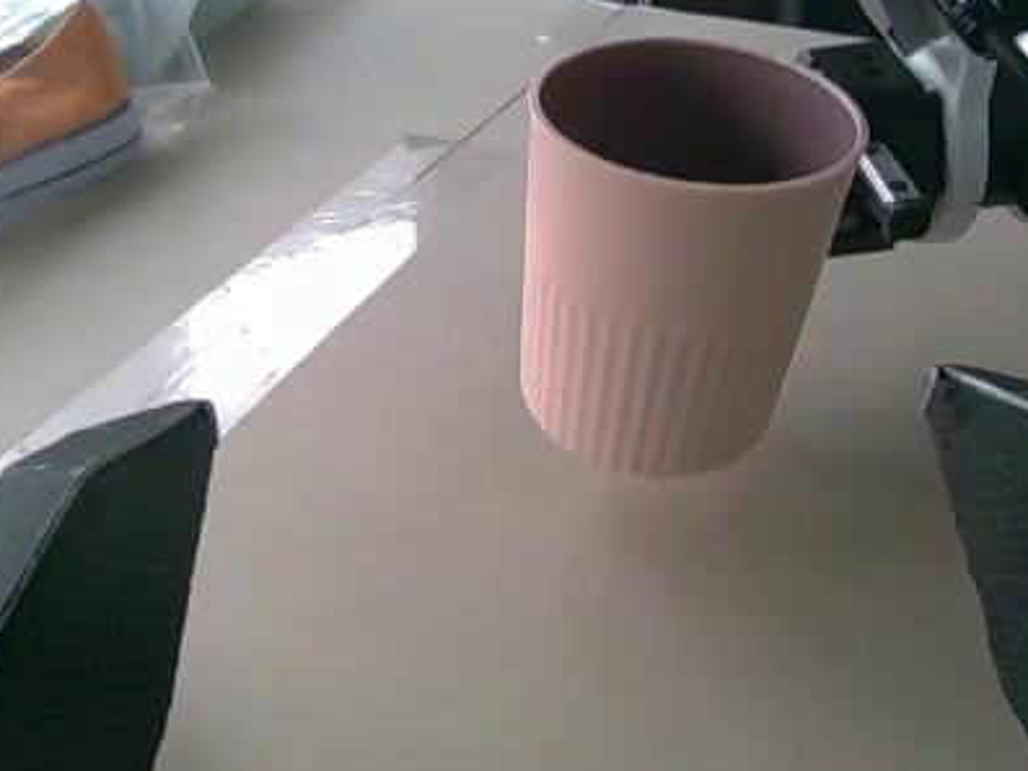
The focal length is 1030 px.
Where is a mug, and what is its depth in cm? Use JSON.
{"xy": [648, 252], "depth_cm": 24.2}
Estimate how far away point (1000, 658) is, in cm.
8.8
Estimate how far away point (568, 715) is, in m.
0.249
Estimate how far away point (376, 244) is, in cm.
44.9
